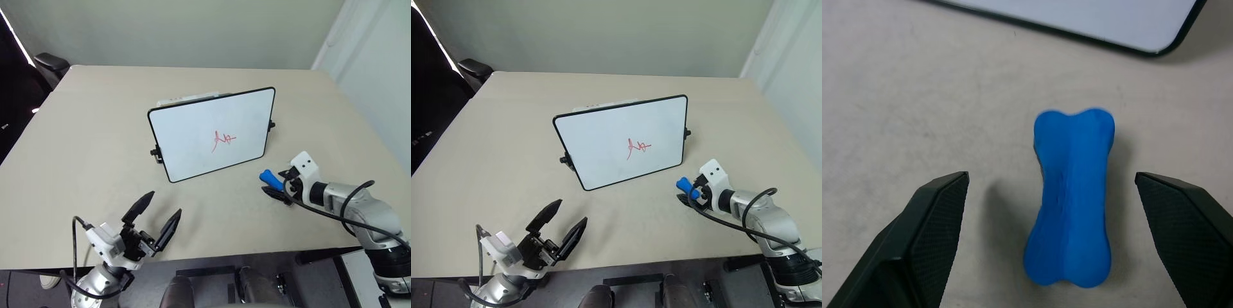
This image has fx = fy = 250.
[INFO] the eraser at 1073,200 observed depth: 9.4 centimeters
[INFO] camera-nearest of the spot at 1097,15 and the spot at 983,258: the spot at 983,258
[INFO] the spot at 1091,229 range from camera: 8.9 centimeters
